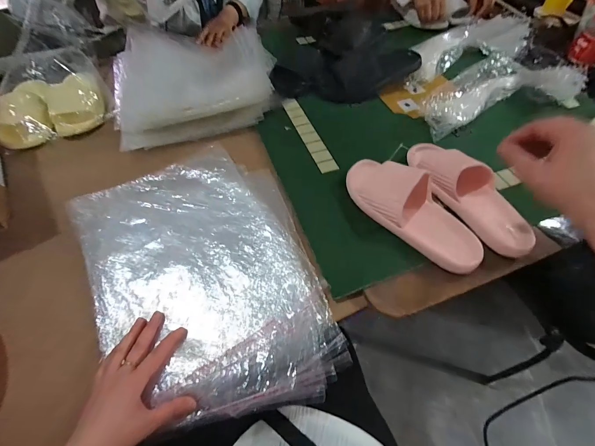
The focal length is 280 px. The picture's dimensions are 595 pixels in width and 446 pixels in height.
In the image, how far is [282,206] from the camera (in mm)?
521

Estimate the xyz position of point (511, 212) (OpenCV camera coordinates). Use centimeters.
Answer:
(37.8, -1.8, 49.4)

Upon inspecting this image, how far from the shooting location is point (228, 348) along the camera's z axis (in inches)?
15.62

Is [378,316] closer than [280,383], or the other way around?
[280,383]

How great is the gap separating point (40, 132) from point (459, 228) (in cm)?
89.2

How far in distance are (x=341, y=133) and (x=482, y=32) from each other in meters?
0.590

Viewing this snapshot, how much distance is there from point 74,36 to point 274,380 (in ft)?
3.203

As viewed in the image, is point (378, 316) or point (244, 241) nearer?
point (244, 241)

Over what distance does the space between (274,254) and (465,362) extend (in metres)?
0.973

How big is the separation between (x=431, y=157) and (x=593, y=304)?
0.525 metres

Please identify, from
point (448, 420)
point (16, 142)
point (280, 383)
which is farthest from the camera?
point (448, 420)

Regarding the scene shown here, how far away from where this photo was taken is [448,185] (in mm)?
493

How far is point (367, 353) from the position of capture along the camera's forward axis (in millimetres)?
1059

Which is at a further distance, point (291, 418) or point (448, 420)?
point (448, 420)

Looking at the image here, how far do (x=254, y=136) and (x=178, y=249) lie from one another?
30.6cm

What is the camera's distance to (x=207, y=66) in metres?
0.716

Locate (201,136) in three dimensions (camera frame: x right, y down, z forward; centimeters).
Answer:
(-21.6, -19.5, 63.0)

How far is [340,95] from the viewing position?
68.9cm

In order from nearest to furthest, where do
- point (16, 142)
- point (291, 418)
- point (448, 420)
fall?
point (291, 418) → point (16, 142) → point (448, 420)

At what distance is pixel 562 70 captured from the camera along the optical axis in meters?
0.713

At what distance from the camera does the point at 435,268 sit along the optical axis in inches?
17.44

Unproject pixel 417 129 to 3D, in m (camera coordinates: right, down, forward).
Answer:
(0.270, -0.210, 0.630)

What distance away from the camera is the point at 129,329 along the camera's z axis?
412mm
